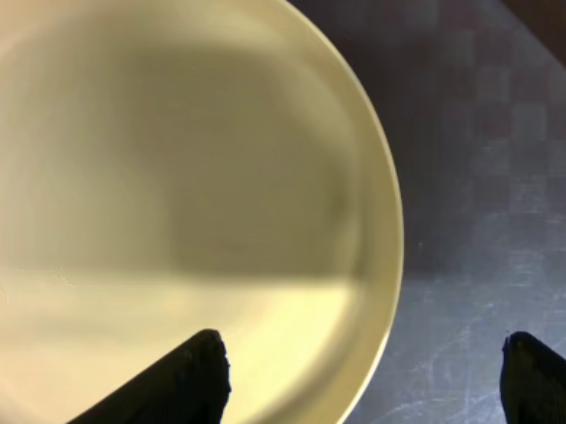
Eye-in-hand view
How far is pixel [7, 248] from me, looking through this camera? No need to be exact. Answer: About 19 cm from the camera.
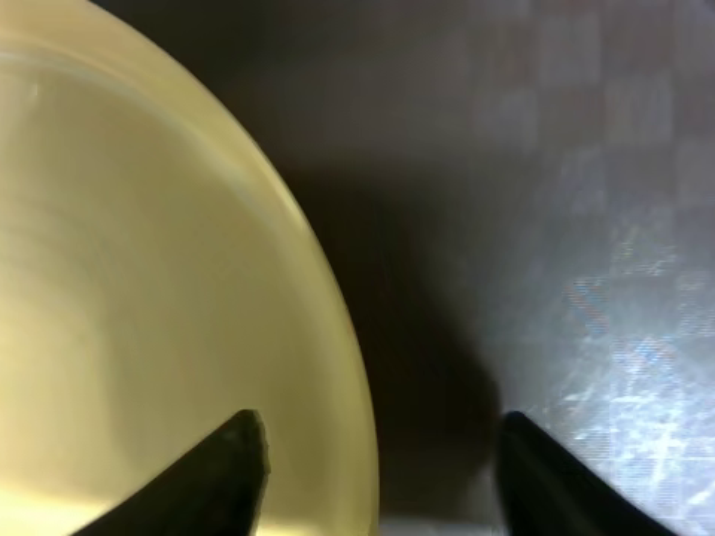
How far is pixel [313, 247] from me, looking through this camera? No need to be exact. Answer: About 10 cm from the camera.
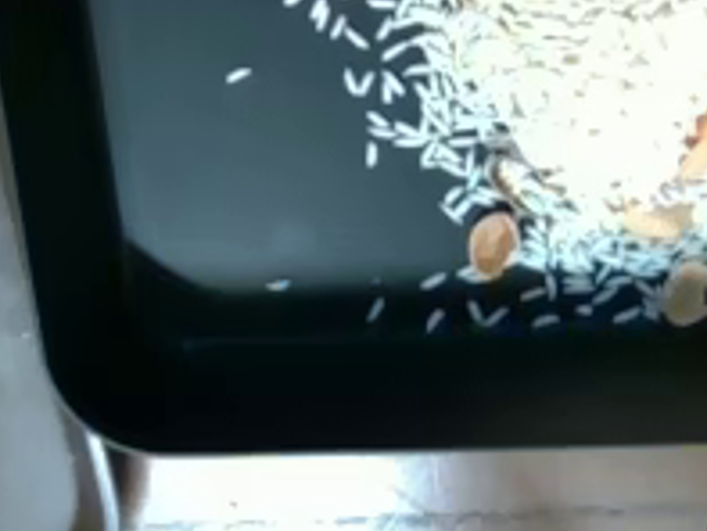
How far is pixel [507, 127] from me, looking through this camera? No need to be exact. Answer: About 27 cm from the camera.
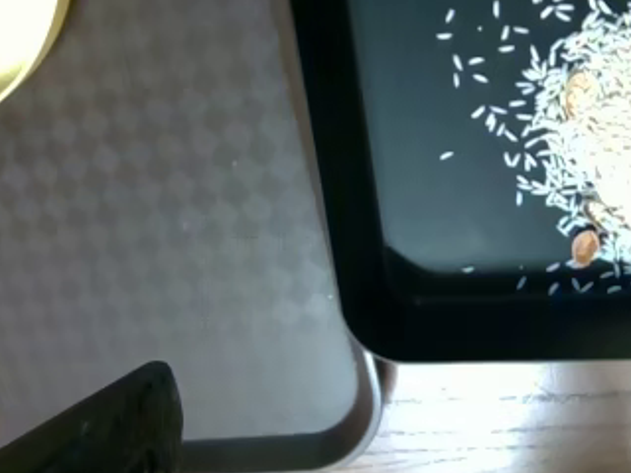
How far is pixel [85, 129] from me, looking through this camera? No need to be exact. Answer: About 33 cm from the camera.
